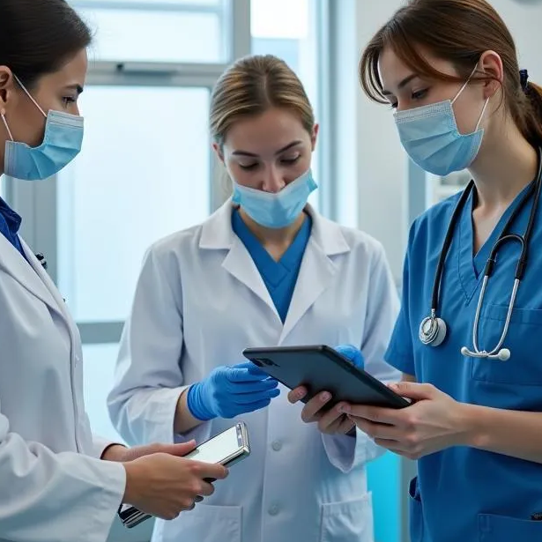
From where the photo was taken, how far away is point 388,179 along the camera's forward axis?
396 centimetres

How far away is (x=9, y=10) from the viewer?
1.20 metres

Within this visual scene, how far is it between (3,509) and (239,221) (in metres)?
0.84

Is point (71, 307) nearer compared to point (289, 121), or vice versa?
point (289, 121)

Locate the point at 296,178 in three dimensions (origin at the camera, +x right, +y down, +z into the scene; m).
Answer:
(0.05, -0.17, 1.75)

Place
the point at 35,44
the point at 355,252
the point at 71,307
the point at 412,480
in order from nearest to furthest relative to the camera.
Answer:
the point at 35,44 < the point at 412,480 < the point at 355,252 < the point at 71,307

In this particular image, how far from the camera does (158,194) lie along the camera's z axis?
391 centimetres

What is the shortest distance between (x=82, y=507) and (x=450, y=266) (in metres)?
0.63

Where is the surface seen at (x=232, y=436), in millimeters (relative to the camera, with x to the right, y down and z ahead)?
(-54, 231, 1373)

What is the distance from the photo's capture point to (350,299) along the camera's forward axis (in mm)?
1740

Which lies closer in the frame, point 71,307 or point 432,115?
point 432,115

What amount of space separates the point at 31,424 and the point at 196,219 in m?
2.81

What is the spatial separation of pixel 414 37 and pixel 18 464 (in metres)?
0.77

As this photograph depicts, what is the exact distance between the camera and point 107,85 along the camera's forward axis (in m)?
3.77

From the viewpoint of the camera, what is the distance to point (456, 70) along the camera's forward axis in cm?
135

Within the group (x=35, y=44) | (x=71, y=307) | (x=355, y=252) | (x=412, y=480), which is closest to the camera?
(x=35, y=44)

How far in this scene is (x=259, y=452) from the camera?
1620 mm

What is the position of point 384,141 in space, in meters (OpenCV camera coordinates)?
(0.46, -0.53, 3.95)

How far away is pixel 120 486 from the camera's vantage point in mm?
1167

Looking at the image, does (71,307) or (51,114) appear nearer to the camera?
(51,114)

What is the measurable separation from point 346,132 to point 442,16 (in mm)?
2691

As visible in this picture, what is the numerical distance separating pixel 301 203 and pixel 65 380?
0.69 m

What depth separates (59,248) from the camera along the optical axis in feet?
12.4
